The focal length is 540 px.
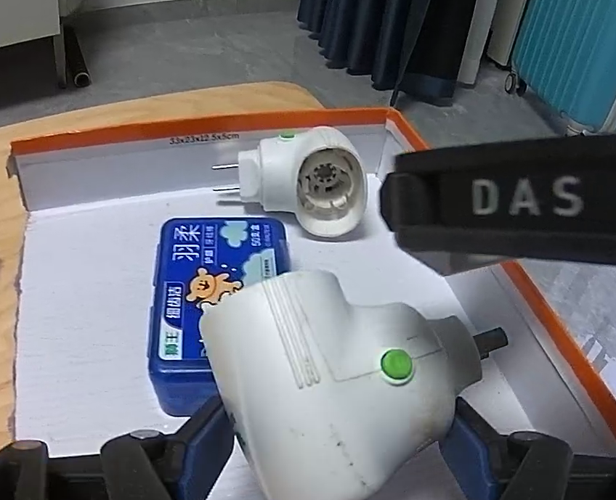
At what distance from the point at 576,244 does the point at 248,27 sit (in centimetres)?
166.6

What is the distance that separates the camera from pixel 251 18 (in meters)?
1.627

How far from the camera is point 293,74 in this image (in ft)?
4.481

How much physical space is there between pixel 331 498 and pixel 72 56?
4.664 feet

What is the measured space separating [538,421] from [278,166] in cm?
18.0

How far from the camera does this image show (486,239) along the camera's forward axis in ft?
0.285

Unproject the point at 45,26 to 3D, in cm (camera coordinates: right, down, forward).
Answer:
(-55.3, -47.6, 97.9)

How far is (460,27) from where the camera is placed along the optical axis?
1.184 meters

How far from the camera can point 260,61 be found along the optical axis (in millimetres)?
1405

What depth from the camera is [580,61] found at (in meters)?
1.153

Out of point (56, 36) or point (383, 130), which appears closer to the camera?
point (383, 130)

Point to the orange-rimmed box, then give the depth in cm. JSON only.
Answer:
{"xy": [558, 327], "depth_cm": 21.3}

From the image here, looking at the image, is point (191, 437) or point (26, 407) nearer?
point (191, 437)

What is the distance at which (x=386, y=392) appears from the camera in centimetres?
12.2

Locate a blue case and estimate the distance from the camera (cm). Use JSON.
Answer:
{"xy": [194, 290], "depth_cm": 22.2}

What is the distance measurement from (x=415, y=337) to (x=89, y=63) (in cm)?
143.0

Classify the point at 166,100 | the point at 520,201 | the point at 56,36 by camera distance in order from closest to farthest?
the point at 520,201 < the point at 166,100 < the point at 56,36

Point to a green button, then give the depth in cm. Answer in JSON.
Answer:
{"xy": [397, 365], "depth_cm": 12.4}

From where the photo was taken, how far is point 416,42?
119.2cm

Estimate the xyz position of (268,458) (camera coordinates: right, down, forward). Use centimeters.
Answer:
(-0.9, 4.7, 11.7)
